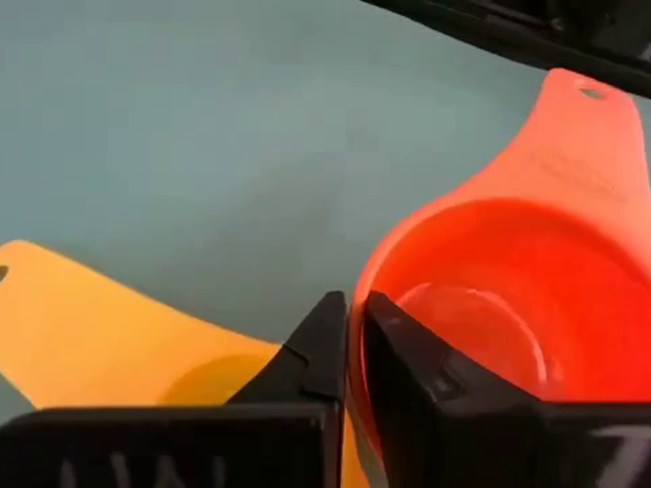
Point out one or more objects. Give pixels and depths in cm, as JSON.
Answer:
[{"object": "orange cup", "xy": [541, 293], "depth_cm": 13.0}]

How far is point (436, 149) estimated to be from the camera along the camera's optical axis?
190mm

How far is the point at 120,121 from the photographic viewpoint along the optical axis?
16.7cm

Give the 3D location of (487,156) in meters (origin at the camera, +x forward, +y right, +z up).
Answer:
(0.195, 0.071, 0.038)

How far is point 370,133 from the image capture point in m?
0.188

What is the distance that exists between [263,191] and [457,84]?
11.6 cm

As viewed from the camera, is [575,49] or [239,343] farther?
[575,49]

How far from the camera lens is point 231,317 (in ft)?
0.452

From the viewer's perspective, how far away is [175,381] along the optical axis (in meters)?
0.112

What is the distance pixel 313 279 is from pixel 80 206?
0.269 ft

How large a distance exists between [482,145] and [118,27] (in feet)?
0.552

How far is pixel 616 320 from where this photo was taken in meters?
0.120

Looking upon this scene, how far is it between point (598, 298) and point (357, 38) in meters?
0.160

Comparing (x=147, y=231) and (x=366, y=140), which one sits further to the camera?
(x=366, y=140)

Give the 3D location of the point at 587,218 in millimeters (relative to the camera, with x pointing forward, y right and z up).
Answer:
(120, 71, 7)

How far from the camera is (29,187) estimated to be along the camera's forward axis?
0.146 meters

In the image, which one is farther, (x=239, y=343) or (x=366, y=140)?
(x=366, y=140)

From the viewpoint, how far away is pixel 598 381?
0.397 ft
